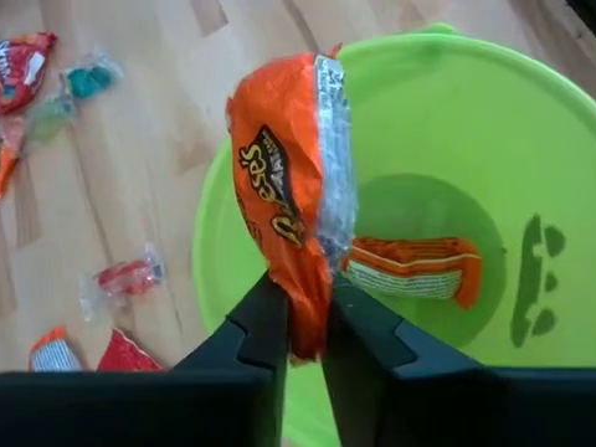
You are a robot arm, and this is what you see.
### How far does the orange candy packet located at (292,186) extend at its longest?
I make the orange candy packet located at (292,186) about 2.6 inches.

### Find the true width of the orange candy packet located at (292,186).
It measures about 1.0 inches.

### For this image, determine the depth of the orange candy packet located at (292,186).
Looks like 3.2 inches.

